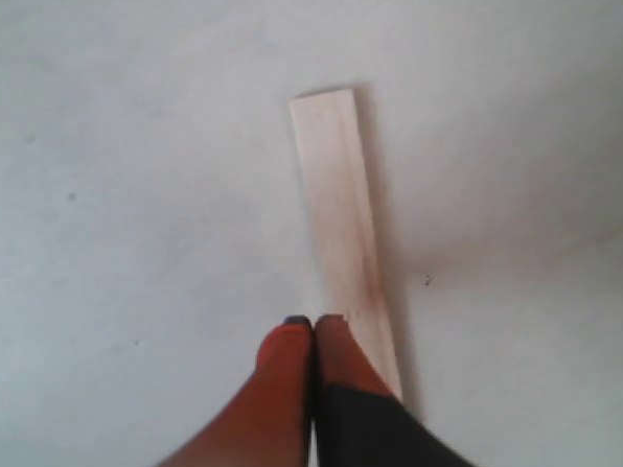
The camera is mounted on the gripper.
Depth to the point at x=590, y=36, please. -> 15.7 centimetres
Is it more than 7 centimetres from the camera to the point at x=216, y=174? -> Yes
If I'm looking through this camera, how far away is the point at x=570, y=285? -> 16.9 centimetres
How far is the point at x=171, y=178 from me, looking through this camera? -> 15.1 centimetres
How far away from the viewer does the point at x=43, y=238 sit? -> 15.0 centimetres
In three-dimensional space, how far apart are the point at x=216, y=174 and the point at x=22, y=424? -> 9.6 centimetres
